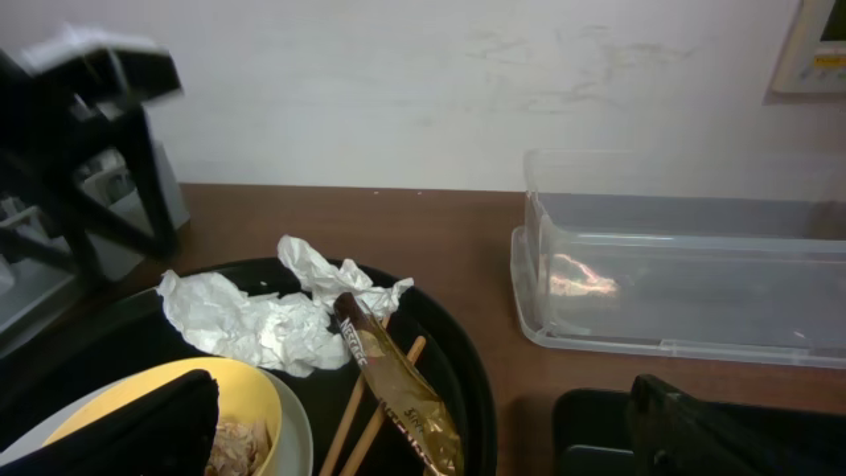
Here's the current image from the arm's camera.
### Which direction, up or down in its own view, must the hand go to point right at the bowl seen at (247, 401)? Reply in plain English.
Looks like down.

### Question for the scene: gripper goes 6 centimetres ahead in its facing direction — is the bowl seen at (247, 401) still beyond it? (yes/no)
Yes.

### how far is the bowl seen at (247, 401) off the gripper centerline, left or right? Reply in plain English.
10 centimetres left, approximately.

